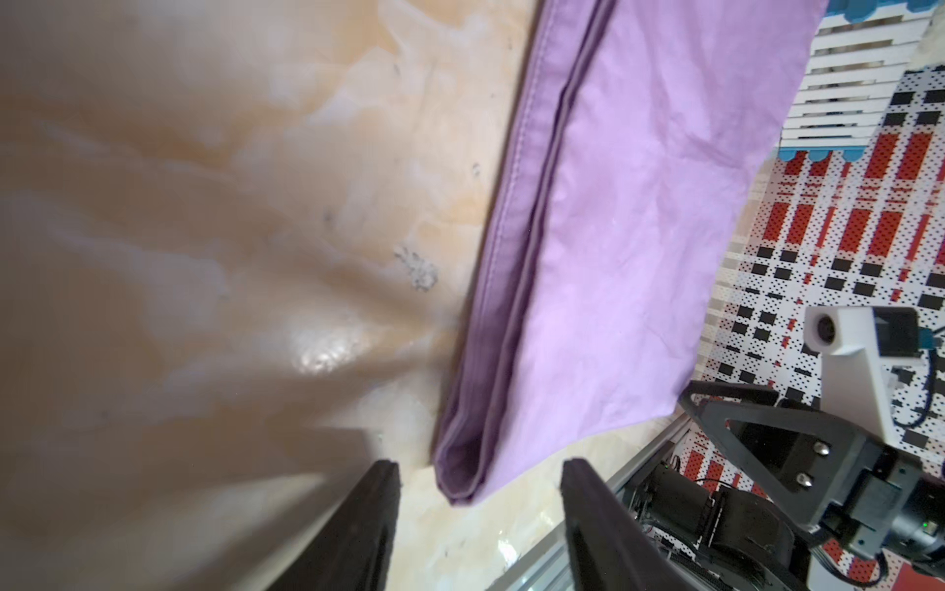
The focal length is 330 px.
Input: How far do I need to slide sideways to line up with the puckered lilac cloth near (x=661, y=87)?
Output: right by 0.074 metres
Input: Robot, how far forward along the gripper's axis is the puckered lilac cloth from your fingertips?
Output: 0.090 metres
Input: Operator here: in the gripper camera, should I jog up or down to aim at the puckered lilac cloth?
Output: up
